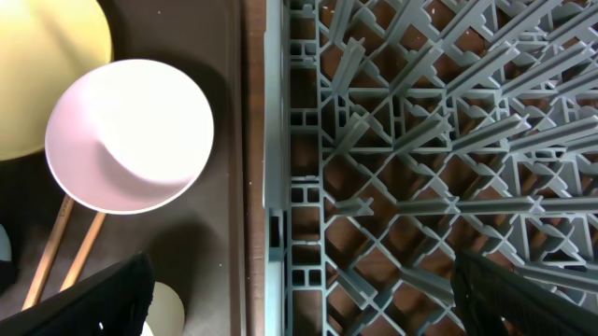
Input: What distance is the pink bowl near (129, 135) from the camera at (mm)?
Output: About 260 mm
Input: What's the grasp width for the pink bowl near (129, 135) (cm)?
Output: About 11.6 cm
